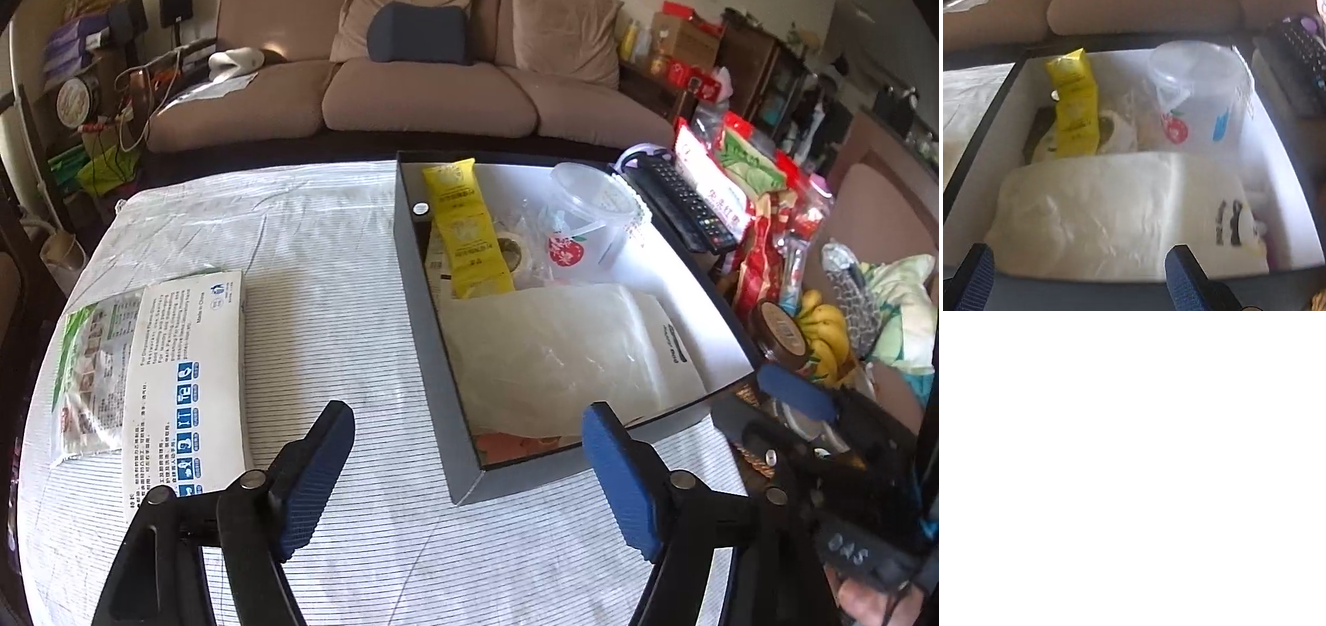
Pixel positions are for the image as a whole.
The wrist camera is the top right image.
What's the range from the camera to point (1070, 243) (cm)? 24.3
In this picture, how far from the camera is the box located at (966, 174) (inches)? 10.4
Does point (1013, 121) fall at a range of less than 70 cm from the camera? yes
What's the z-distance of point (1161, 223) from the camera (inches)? 9.7
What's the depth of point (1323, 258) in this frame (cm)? 18.7
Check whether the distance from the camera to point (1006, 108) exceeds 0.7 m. no
